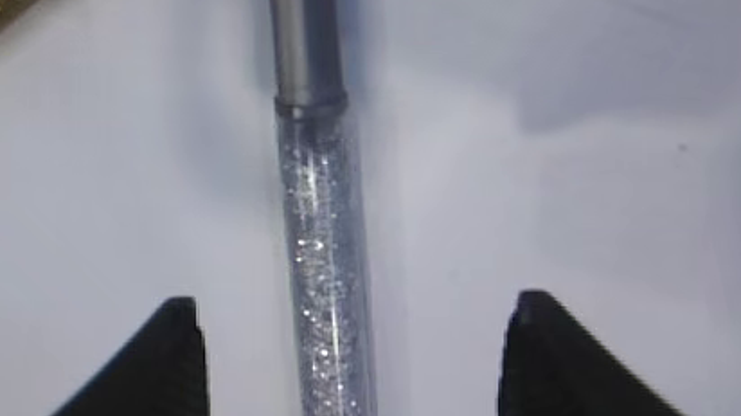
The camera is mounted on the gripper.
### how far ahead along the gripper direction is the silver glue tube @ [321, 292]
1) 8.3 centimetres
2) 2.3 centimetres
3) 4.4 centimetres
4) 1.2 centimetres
3

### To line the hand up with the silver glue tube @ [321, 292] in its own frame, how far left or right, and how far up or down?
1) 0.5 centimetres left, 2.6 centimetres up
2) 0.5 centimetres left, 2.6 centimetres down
2

